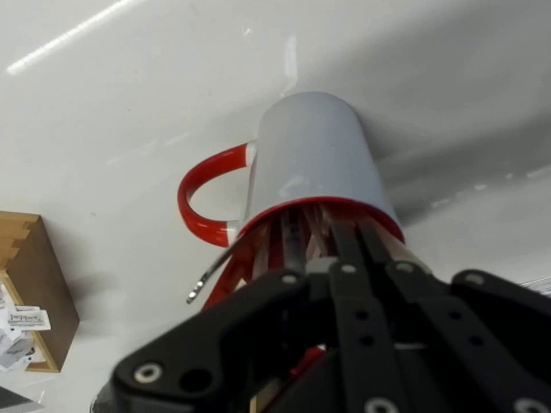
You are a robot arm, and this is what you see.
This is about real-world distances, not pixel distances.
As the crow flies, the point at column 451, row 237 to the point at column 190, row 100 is 9.8 inches.
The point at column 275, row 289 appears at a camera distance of 4.5 inches.
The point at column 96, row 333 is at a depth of 19.7 inches.
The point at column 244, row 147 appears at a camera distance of 11.2 inches.
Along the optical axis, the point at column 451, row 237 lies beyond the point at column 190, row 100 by 3.7 inches.
